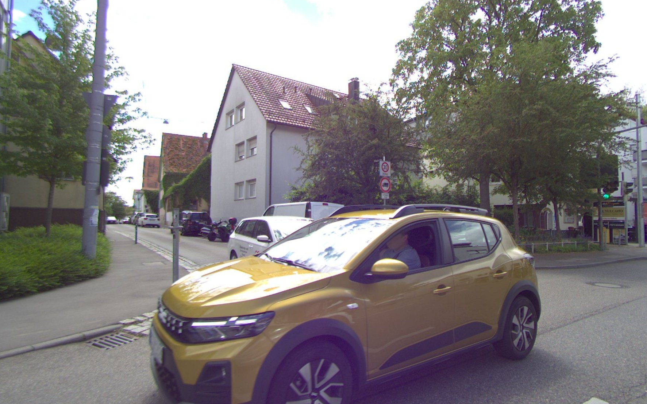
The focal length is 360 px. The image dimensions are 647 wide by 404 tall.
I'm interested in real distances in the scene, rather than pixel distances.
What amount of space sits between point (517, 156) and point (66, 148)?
616 inches

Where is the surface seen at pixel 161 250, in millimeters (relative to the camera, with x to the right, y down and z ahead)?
(-6771, 1939, 14922)

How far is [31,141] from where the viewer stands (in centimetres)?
1098

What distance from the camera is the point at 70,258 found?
7719 mm

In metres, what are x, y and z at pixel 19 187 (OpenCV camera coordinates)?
(-12.85, -0.60, 15.12)

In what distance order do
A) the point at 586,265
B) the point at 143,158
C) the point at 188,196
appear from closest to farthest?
the point at 586,265 → the point at 188,196 → the point at 143,158

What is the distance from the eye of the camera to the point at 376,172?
13.5 m

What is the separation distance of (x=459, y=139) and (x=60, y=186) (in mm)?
14434

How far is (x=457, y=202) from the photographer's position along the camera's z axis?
24696 mm

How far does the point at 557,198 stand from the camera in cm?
1658

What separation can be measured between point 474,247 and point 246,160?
72.5ft

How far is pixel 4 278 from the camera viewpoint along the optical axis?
614 centimetres

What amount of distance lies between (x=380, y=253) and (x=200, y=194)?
38282 mm

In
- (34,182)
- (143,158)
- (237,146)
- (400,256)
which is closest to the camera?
(400,256)

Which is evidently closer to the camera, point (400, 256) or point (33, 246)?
point (400, 256)

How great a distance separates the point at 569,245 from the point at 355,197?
9.51m

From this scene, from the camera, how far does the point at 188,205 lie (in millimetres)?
39230

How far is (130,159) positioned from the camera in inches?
533

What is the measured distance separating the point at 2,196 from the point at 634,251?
2573 cm

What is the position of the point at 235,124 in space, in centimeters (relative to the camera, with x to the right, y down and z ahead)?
(-645, -547, 2627)

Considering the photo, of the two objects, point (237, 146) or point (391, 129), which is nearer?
point (391, 129)

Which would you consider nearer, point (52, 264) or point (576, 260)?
point (52, 264)

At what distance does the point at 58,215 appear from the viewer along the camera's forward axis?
15660 mm
